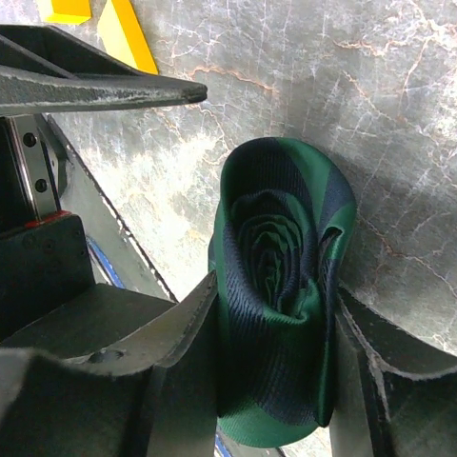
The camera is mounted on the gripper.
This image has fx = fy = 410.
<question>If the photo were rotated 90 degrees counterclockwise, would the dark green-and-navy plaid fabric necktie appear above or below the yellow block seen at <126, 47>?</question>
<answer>above</answer>
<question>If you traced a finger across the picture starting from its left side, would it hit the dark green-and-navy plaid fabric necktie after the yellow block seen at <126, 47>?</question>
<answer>yes</answer>
